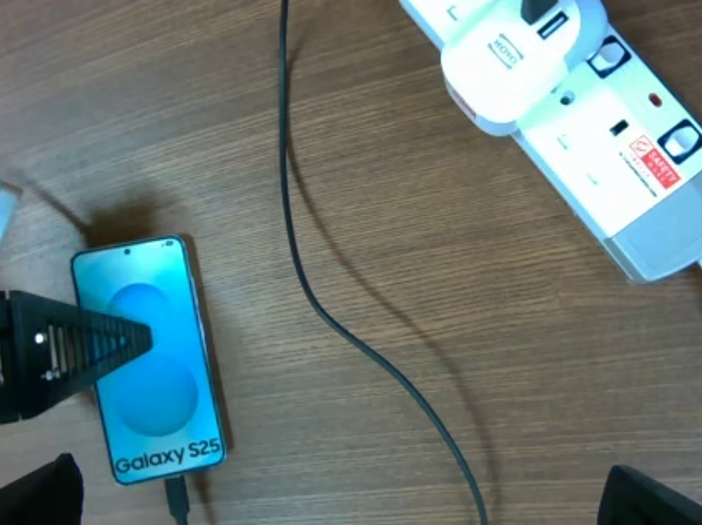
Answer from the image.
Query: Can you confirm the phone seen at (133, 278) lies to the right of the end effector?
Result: no
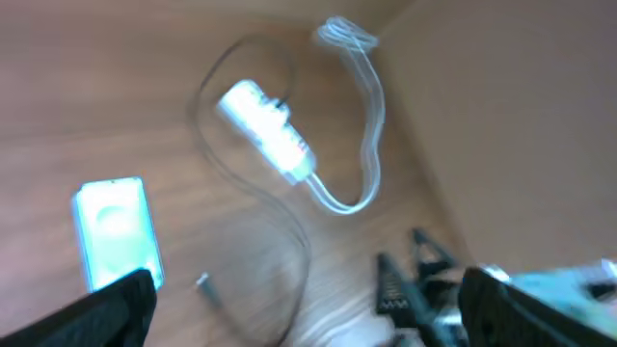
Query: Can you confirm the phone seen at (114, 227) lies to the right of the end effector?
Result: no
